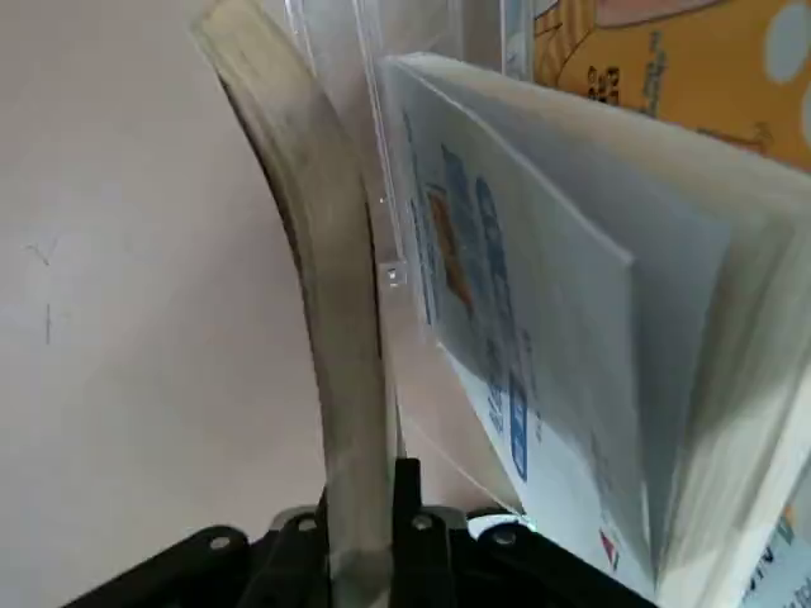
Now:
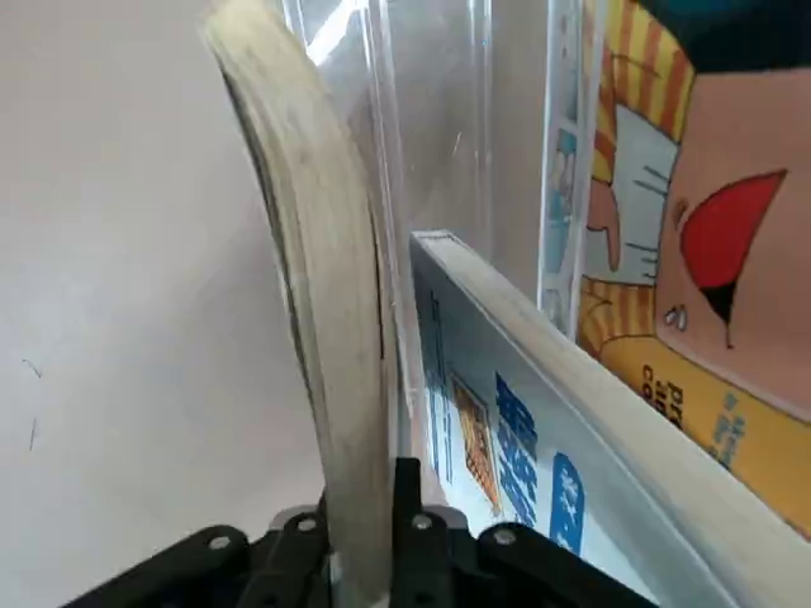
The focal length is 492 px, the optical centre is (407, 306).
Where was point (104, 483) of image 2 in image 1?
[119, 370]
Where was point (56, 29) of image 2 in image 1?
out of view
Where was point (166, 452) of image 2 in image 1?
[174, 337]
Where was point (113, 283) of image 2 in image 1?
[105, 158]
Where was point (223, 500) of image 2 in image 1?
[232, 385]
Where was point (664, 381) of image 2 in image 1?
[604, 71]
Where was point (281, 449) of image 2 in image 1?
[283, 329]
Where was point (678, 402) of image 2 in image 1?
[615, 83]
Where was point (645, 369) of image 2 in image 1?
[590, 72]
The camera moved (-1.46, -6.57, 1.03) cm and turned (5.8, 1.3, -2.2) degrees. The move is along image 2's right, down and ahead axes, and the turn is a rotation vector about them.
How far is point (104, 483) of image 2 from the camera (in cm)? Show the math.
Same point in image 1: (119, 370)
Lens distortion: small
With the camera's turn undone = (119, 370) rotated by (-5.8, -1.3, 2.2) degrees = (95, 411)
Shift in y = 411 - 483 = -72 px
Pixels from centre = 411 - 306 = 105 px
Depth = (focal length * move down - pixels from centre * move ahead) / shift = (492 * (-6.57) - 105 * 1.03) / (-72) = (-3232.44 - 108.15) / (-72) = -3340.59 / (-72) = 46.4 cm
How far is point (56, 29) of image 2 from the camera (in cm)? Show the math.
Same point in image 1: out of view, so can't triangulate
Depth ~ 28.2 cm
